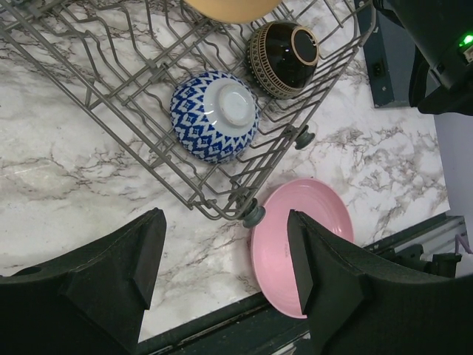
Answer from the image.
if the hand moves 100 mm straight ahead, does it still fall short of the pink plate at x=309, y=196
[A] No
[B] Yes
[B] Yes
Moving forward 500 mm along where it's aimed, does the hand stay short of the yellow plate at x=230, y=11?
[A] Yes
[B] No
[B] No
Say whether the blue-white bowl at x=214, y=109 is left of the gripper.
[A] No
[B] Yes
[B] Yes
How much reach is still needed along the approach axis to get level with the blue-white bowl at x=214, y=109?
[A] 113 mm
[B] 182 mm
[B] 182 mm
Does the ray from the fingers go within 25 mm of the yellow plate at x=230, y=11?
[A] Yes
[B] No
[A] Yes
